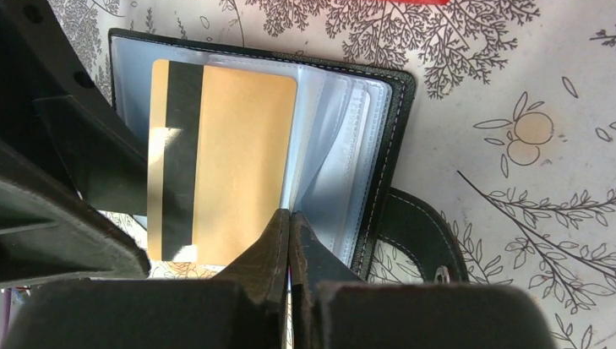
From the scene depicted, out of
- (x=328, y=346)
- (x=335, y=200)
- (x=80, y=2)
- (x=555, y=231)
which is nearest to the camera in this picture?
(x=328, y=346)

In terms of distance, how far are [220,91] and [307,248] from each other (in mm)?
70

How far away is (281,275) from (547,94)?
92mm

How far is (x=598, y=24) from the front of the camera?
0.330 ft

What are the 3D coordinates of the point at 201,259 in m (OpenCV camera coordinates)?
(-0.048, 0.038, 0.162)

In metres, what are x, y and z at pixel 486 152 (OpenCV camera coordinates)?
(0.057, -0.007, 0.119)

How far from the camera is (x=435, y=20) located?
0.123 m

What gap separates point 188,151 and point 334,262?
0.082 m

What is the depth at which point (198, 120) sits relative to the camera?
139 millimetres

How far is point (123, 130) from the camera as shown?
0.157 meters

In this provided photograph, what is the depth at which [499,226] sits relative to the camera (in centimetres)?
12.0

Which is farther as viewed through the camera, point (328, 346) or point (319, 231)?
point (319, 231)

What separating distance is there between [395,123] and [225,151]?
2.54 inches

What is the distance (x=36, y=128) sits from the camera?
6.29 inches

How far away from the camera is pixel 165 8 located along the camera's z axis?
0.200 metres

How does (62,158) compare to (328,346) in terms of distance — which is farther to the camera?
(62,158)

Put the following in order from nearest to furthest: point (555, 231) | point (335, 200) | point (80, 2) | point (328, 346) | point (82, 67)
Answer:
point (328, 346) → point (555, 231) → point (335, 200) → point (82, 67) → point (80, 2)

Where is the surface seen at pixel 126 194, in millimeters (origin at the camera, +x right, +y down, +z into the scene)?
(-84, 9, 164)

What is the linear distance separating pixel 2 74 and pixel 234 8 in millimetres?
105

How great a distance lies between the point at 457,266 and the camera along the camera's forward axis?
0.405 ft

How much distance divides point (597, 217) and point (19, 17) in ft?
0.724

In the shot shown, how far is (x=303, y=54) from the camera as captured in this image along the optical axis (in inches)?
6.04
